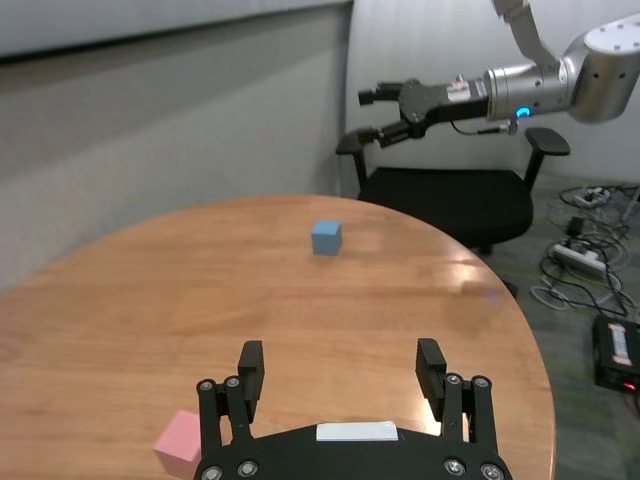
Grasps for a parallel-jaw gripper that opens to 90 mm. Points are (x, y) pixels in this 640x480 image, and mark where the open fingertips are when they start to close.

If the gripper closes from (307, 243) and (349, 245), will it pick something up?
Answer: Yes

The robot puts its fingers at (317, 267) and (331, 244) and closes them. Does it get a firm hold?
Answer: No

